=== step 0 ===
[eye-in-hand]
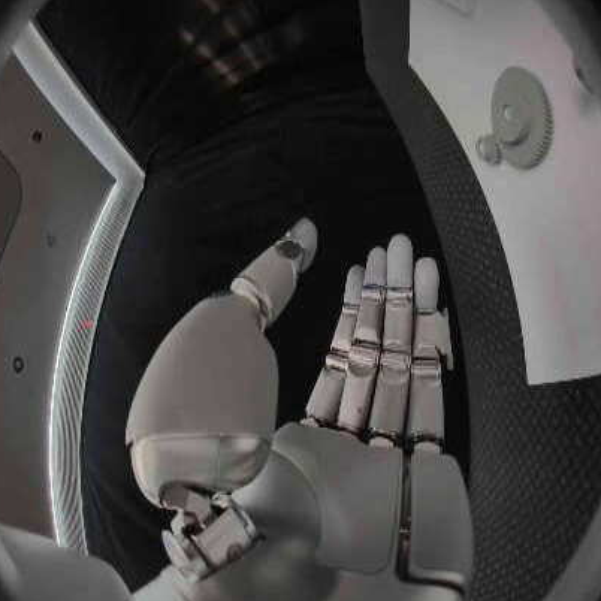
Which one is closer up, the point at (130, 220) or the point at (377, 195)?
point at (377, 195)
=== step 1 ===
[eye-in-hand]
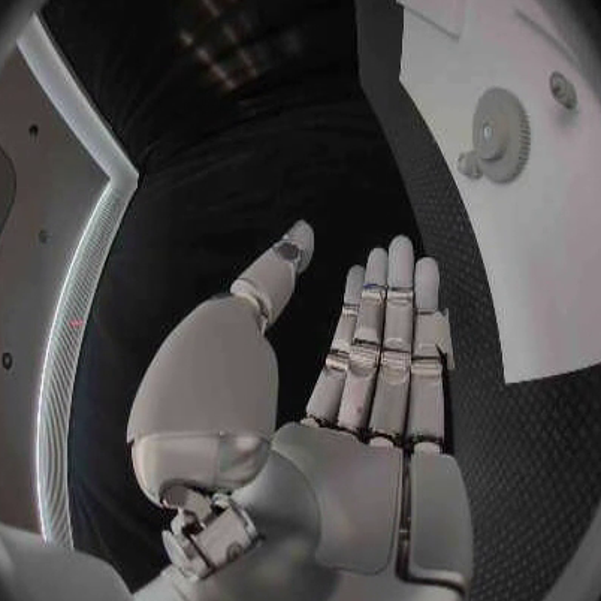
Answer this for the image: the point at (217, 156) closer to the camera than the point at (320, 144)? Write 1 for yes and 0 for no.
0
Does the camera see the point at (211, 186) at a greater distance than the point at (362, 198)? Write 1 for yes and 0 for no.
1
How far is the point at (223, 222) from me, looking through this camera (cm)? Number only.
81.8
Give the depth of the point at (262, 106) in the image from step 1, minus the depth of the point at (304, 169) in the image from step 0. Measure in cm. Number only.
17.3
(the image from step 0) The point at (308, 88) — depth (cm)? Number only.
87.3
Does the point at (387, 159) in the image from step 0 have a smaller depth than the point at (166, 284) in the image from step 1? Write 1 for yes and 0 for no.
1
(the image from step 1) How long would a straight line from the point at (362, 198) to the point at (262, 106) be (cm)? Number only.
75.2
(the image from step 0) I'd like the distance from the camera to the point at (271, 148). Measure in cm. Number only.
84.2
